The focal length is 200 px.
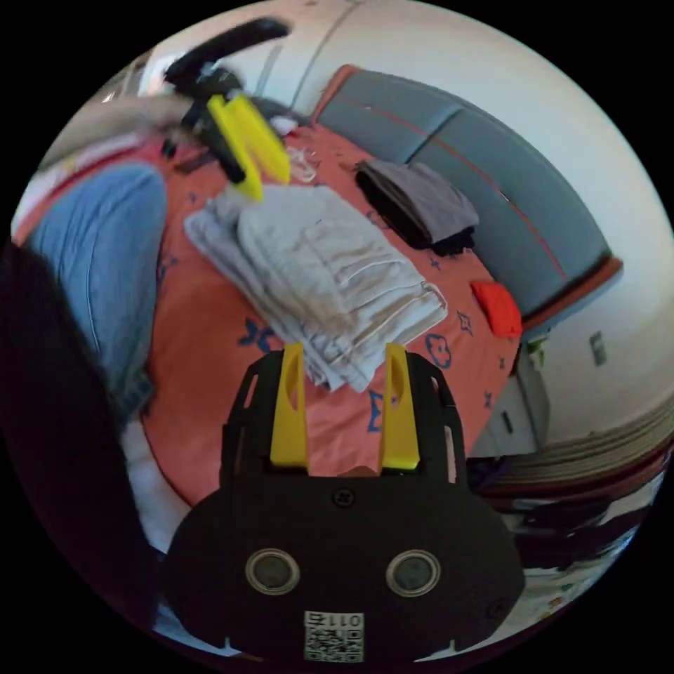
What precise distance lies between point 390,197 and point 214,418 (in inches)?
23.73

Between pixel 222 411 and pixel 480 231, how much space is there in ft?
3.314

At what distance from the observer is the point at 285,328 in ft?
0.739

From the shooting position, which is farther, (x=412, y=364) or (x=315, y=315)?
(x=315, y=315)

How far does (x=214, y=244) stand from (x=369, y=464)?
35.5cm

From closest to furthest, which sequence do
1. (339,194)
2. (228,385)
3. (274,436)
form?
1. (274,436)
2. (228,385)
3. (339,194)

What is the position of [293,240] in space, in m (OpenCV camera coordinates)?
(-0.062, -0.146, 0.250)

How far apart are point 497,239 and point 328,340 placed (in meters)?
0.879

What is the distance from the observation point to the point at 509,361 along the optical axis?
18.31 inches

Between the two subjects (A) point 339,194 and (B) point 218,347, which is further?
(A) point 339,194

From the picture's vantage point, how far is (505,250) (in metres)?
0.580

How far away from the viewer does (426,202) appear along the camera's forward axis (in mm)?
398

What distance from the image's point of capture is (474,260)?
63.3cm

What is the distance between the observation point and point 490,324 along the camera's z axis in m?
0.470

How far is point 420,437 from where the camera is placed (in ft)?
0.211

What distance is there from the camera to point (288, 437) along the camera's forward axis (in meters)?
0.065

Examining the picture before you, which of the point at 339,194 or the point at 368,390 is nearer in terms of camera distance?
the point at 368,390

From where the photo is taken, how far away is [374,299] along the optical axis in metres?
0.234

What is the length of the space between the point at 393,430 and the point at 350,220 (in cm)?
35.2

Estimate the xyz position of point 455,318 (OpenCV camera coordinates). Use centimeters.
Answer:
(26.5, -6.0, 39.9)

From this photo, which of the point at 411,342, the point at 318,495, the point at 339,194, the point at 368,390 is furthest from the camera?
the point at 339,194

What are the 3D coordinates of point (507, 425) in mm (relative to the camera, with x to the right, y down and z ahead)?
(815, 385, 695)

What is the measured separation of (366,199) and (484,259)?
22.85 inches
